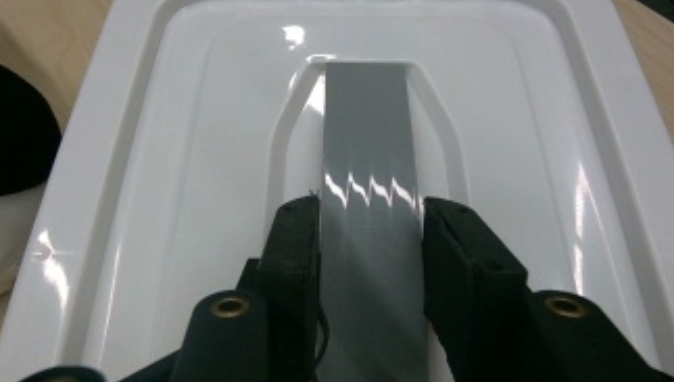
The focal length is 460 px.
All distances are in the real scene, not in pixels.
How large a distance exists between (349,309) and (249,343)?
0.040 metres

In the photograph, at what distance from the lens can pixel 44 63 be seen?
0.315 meters

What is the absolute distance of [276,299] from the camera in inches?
2.96

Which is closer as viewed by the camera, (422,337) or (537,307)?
(537,307)

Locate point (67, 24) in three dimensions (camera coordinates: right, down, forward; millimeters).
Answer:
(-197, -122, 332)

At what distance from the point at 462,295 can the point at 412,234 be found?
0.035 metres

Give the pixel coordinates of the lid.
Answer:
(174, 163)

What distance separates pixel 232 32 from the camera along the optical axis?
0.189 metres

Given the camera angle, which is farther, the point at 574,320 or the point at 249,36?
the point at 249,36

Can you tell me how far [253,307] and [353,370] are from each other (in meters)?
0.034

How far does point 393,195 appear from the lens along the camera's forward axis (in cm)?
12.2

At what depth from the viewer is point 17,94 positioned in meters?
0.198

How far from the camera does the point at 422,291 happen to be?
0.102 metres

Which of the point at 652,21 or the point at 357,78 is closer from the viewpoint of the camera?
the point at 357,78

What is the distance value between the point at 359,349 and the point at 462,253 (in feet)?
0.103

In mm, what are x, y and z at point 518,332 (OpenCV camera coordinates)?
(29, 23, 73)

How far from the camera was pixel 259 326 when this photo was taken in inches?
2.55

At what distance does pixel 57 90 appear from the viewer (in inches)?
11.93
